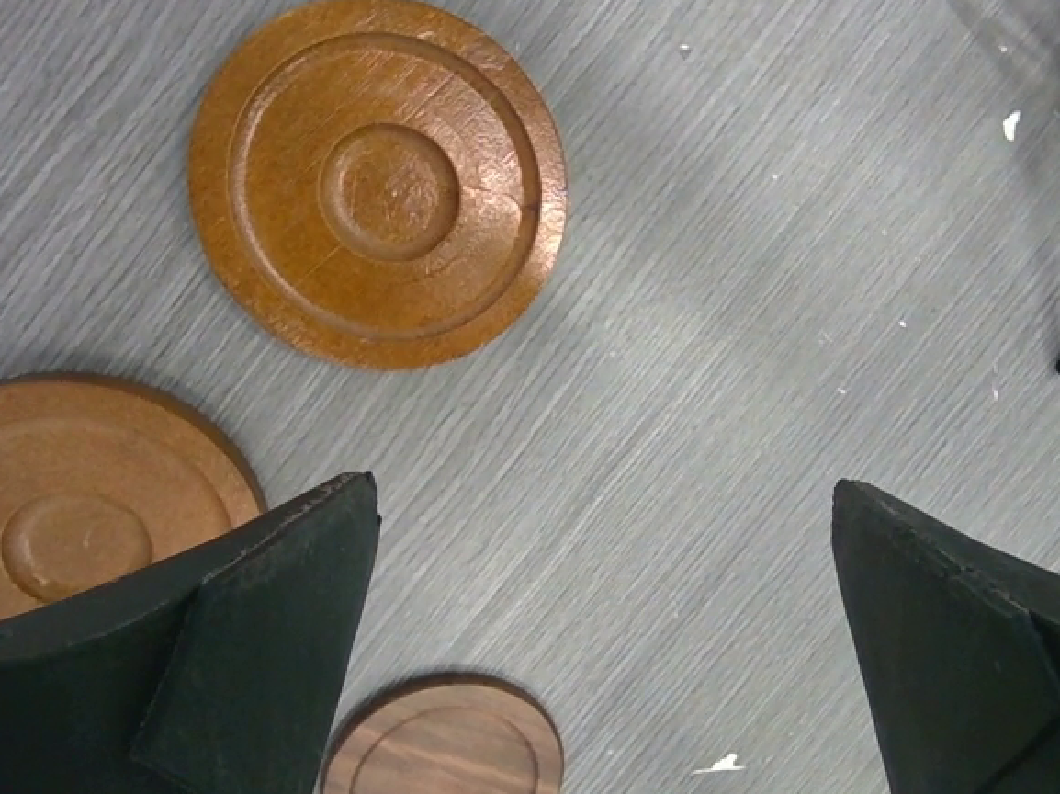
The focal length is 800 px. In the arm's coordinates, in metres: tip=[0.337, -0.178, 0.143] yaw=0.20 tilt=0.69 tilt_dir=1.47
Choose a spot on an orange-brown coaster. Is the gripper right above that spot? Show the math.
Orange-brown coaster: pixel (373, 153)
Spot straight below the gripper: (516, 370)
Error right in the picture ≈ -0.043 m
Error up in the picture ≈ 0.070 m
Picture right, in the arm's axes = (cos(yaw), sin(yaw)) = (cos(0.20), sin(0.20)) = (0.980, 0.199)
Picture up, in the arm's axes = (-sin(yaw), cos(yaw)) = (-0.199, 0.980)
Move = error right · picture right + error up · picture up = -0.043 · (0.980, 0.199) + 0.070 · (-0.199, 0.980) = (-0.056, 0.060) m
Target = tip + move = (0.337, -0.178) + (-0.056, 0.060) = (0.281, -0.118) m
Distance to move = √((-0.056)² + 0.060²) = 0.082 m
Lined up (within 0.02 m)? 0.082 ≥ 0.02, so no
